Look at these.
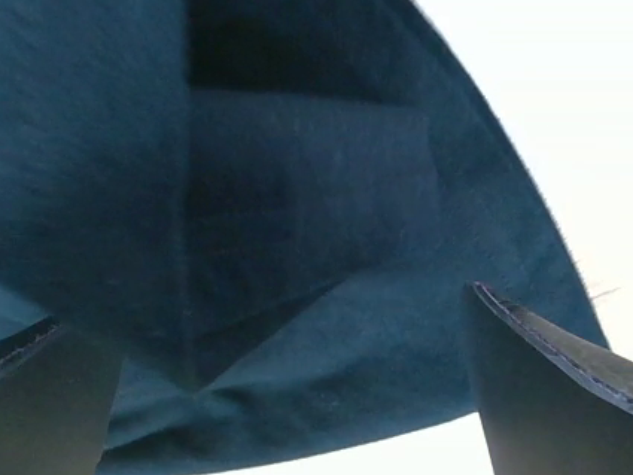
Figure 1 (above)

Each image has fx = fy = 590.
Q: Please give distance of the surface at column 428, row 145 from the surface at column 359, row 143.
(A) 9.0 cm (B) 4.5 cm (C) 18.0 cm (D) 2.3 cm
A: (D)
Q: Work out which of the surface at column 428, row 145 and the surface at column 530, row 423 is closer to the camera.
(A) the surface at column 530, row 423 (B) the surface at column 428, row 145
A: (A)
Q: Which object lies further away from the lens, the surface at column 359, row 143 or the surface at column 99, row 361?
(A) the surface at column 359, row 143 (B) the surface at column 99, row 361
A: (A)
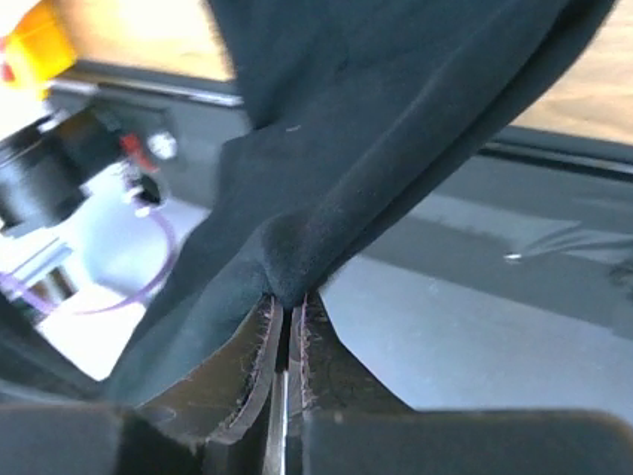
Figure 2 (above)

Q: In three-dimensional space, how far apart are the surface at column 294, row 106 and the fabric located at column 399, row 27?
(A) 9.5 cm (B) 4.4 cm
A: (A)
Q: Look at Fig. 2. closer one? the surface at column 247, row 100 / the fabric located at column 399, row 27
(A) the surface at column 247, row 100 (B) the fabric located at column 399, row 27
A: (B)
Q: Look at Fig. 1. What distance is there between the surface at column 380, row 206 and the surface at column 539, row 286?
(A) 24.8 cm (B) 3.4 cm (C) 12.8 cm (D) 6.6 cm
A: (D)
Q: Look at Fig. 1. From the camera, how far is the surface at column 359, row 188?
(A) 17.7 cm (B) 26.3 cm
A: (A)
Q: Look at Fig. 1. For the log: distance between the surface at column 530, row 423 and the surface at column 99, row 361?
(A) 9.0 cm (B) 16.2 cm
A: (A)
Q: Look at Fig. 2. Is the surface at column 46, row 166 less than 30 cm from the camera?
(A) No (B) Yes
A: (A)
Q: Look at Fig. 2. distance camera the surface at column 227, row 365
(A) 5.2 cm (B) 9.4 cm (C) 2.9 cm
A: (B)
